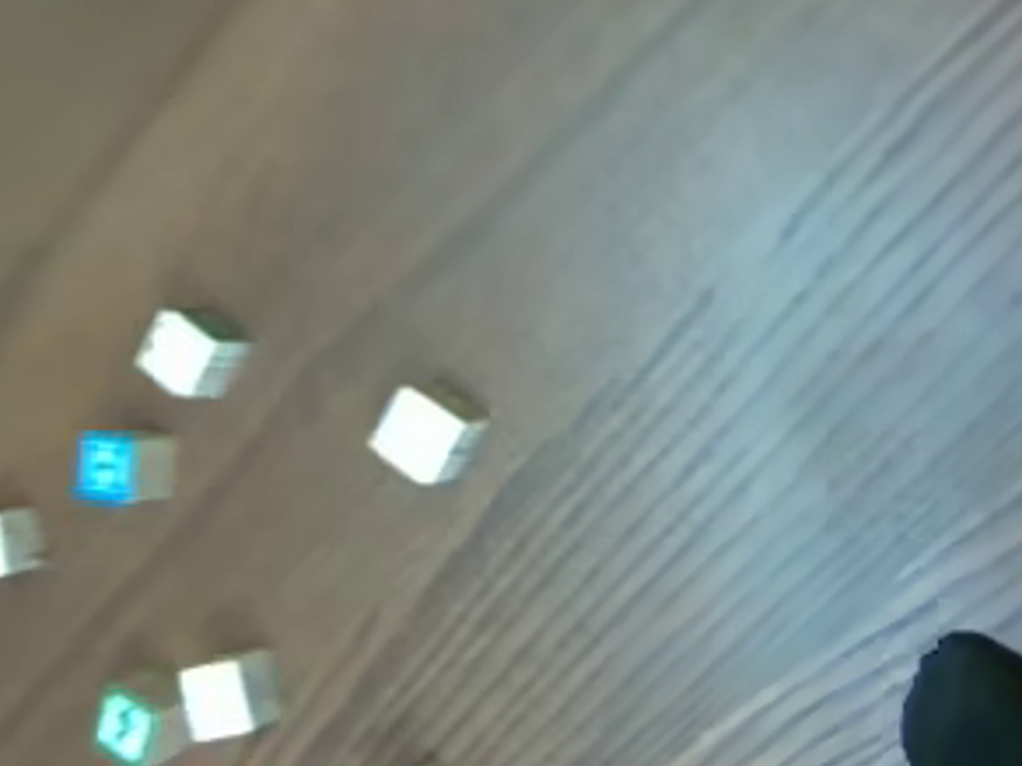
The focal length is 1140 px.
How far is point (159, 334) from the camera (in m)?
0.521
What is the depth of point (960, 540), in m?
0.388
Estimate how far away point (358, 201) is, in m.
0.511
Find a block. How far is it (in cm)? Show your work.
Pixel: (435, 421)
Opposite edges: (387, 413), (472, 455)
Size in pixels = √((472 - 387)² + (455 - 413)²) = 95 px
Physical size ≈ 3.8 cm
Distance = focal length · physical size / size in pixels = 1140 · 3.8 / 95 = 45.6 cm
